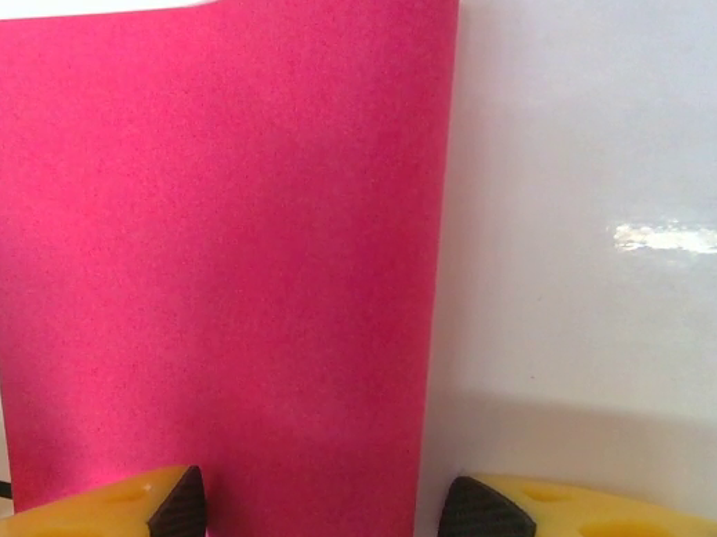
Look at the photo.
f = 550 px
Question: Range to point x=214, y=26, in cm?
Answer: Approximately 7.5 cm.

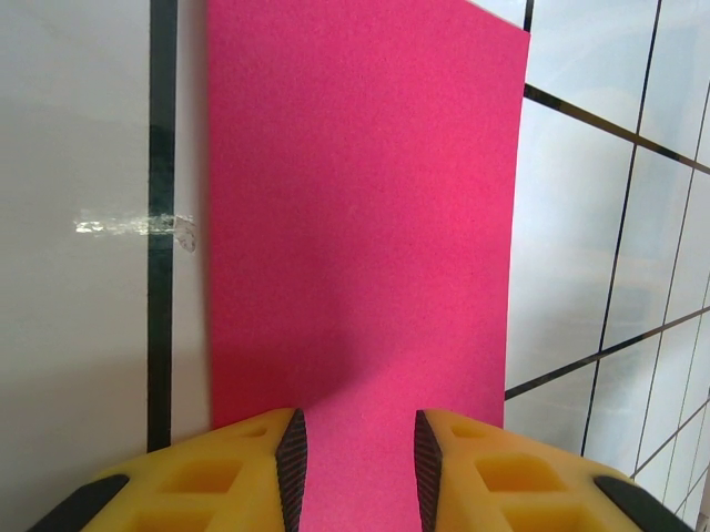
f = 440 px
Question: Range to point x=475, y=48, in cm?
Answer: Approximately 11.2 cm.

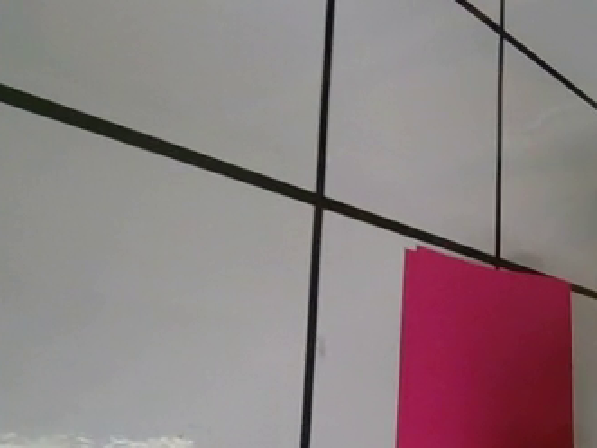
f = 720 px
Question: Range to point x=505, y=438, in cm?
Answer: Approximately 27.0 cm.

